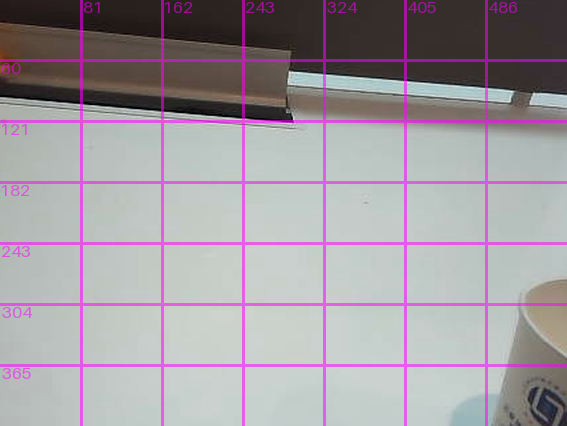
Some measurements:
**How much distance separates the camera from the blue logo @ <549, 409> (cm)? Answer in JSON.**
{"estimate_cm": 24.2}

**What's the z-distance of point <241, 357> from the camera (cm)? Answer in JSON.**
{"estimate_cm": 32.9}

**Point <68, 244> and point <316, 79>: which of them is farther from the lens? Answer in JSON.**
{"estimate": "point <316, 79>"}

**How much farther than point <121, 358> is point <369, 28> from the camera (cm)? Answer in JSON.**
{"estimate_cm": 43.4}

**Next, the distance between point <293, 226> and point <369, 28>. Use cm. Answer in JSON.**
{"estimate_cm": 37.8}

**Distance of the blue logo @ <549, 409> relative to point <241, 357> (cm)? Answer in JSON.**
{"estimate_cm": 15.5}

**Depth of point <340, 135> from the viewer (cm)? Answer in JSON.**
{"estimate_cm": 65.4}

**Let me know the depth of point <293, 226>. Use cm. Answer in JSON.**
{"estimate_cm": 46.6}

